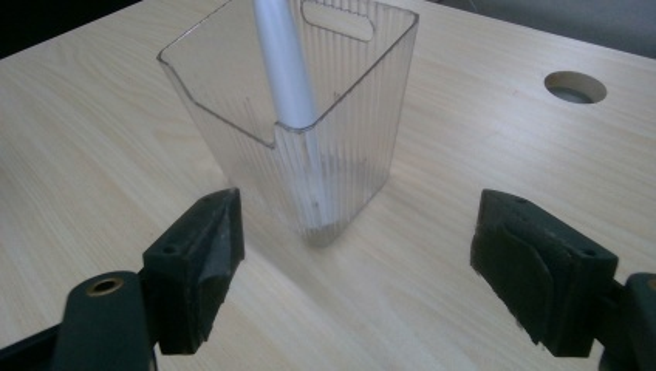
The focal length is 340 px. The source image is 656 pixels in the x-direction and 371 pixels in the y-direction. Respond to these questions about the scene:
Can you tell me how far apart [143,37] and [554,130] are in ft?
1.51

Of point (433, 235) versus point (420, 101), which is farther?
point (420, 101)

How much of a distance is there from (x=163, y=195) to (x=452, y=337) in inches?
8.61

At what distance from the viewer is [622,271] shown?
7.62 inches

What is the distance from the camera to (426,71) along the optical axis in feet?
1.07

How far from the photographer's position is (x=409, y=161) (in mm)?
257

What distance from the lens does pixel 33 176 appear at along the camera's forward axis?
10.94 inches

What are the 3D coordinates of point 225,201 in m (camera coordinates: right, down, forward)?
(-0.027, 0.004, 0.089)

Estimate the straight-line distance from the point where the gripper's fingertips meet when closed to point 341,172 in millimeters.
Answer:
63

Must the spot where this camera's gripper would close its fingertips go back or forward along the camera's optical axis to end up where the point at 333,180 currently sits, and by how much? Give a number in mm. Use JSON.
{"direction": "forward", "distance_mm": 59}

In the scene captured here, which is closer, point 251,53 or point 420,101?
point 251,53

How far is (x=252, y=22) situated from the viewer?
212 millimetres

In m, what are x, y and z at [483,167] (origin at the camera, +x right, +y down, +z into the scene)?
(0.115, -0.013, 0.248)

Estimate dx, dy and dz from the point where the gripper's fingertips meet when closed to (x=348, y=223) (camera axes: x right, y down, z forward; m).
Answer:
(0.006, 0.019, 0.113)

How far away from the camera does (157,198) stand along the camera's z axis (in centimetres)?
25.3

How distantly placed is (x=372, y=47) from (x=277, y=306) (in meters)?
0.16

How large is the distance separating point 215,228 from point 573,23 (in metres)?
1.90

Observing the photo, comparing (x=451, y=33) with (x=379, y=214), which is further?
(x=451, y=33)

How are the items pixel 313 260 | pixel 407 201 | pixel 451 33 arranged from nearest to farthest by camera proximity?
pixel 313 260
pixel 407 201
pixel 451 33

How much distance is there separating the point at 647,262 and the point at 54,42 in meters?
0.62

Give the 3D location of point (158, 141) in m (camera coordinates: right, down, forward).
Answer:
(-0.148, -0.038, 0.293)

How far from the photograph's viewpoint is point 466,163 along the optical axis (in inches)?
9.91

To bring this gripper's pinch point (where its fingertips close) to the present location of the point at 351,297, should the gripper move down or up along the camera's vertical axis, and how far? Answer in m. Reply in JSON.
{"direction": "down", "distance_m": 0.059}

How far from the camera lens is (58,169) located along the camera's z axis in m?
0.28

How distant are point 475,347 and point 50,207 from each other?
308 millimetres

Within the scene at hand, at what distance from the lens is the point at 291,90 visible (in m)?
0.19

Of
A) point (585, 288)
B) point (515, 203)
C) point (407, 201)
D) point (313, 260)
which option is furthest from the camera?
point (407, 201)
